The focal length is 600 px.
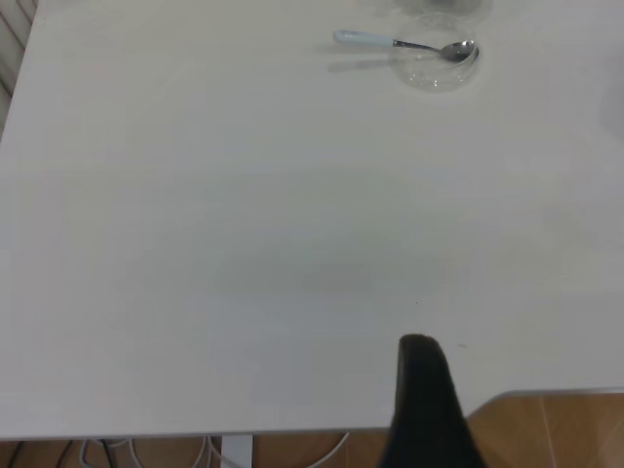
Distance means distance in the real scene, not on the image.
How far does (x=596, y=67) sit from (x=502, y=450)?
3.104 ft

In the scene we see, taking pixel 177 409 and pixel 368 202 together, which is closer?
pixel 177 409

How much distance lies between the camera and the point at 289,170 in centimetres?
54.8

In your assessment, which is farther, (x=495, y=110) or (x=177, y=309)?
(x=495, y=110)

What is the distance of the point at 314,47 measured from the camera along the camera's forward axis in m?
0.61

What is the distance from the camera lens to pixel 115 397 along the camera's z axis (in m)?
0.46

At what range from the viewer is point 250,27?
2.040 feet

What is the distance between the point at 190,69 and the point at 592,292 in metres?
0.42

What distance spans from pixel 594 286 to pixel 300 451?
1006mm

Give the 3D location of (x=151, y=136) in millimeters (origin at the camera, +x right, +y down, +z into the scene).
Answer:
(-158, -99, 568)

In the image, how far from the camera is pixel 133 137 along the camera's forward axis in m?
0.57

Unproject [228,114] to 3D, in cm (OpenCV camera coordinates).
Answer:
(-8.7, -12.2, 57.6)

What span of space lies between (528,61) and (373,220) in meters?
0.23

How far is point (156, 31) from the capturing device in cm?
62.4

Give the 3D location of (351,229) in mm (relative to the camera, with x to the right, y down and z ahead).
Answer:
(29, -10, 519)

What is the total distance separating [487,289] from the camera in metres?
0.49

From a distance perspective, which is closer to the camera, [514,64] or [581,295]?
[581,295]

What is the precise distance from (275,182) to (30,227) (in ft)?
0.71

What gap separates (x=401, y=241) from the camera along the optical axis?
1.681 ft

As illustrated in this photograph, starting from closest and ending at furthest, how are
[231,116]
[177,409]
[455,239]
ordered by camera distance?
[177,409]
[455,239]
[231,116]

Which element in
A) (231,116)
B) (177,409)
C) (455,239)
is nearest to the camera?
(177,409)

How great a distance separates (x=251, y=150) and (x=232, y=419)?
243 millimetres

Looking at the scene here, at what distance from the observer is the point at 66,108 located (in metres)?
0.58
